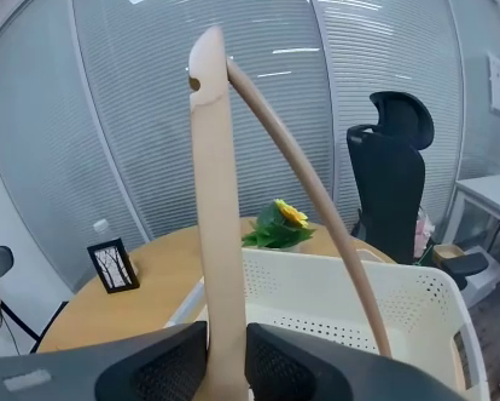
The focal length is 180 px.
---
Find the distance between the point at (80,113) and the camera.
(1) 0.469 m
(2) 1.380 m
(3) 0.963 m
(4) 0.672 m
(4) 0.672 m

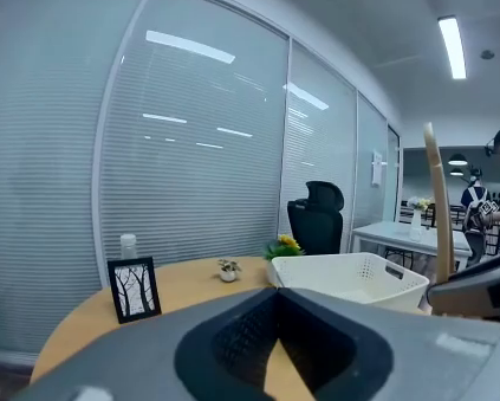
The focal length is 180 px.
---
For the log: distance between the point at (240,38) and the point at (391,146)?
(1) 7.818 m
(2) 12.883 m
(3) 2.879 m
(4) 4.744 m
(3) 2.879 m

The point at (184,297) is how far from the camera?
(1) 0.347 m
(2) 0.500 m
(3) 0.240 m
(2) 0.500 m

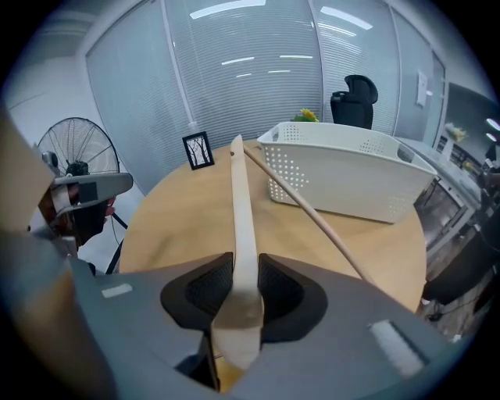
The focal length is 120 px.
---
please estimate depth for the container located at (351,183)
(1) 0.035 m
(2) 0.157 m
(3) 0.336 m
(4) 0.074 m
(2) 0.157 m

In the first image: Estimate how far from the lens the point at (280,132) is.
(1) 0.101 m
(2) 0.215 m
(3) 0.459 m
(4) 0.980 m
(1) 0.101 m

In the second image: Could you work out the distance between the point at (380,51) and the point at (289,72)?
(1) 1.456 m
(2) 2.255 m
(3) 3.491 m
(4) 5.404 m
(2) 2.255 m

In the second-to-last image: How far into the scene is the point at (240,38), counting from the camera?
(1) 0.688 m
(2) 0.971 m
(2) 0.971 m

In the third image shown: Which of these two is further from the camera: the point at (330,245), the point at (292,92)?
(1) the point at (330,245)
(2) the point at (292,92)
(2) the point at (292,92)

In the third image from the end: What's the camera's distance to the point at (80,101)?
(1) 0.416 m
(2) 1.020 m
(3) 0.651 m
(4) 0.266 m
(3) 0.651 m

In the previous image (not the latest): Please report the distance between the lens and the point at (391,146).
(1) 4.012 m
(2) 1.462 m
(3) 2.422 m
(3) 2.422 m

